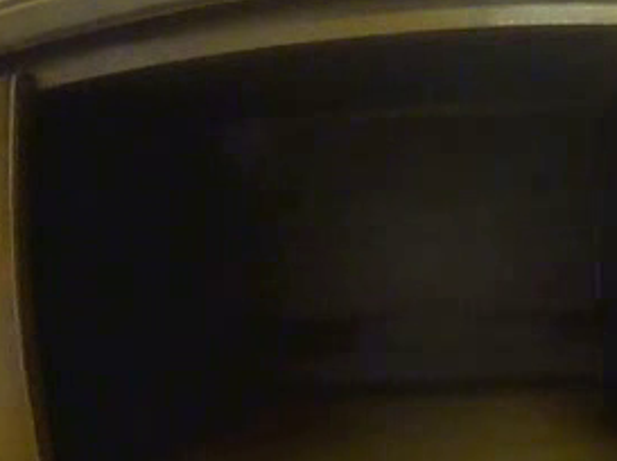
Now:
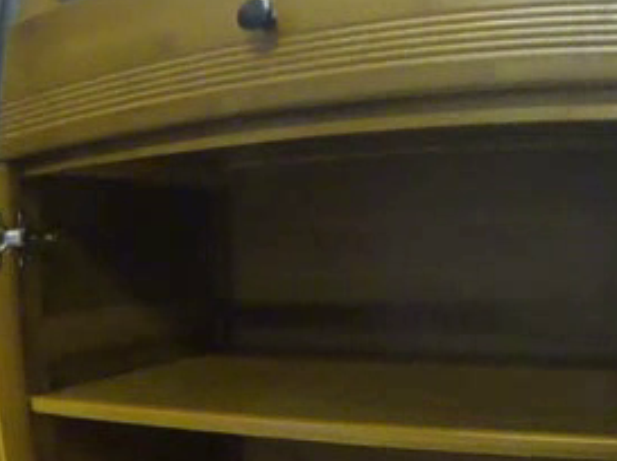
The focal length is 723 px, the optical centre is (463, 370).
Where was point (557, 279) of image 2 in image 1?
[429, 280]
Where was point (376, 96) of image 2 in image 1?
[179, 6]
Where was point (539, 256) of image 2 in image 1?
[404, 253]
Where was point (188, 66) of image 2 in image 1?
out of view
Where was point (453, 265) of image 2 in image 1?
[294, 271]
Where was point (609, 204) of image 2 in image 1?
[490, 183]
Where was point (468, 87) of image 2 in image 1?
out of view
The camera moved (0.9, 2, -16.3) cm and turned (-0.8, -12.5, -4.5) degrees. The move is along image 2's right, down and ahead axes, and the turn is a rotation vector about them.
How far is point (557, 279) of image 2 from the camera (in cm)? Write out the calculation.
Match in image 1: (429, 280)
Lens distortion: too large to triangulate
Depth ≈ 73.2 cm
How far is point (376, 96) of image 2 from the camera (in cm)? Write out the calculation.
Match in image 1: (179, 6)
Lens distortion: too large to triangulate
Depth ≈ 41.3 cm
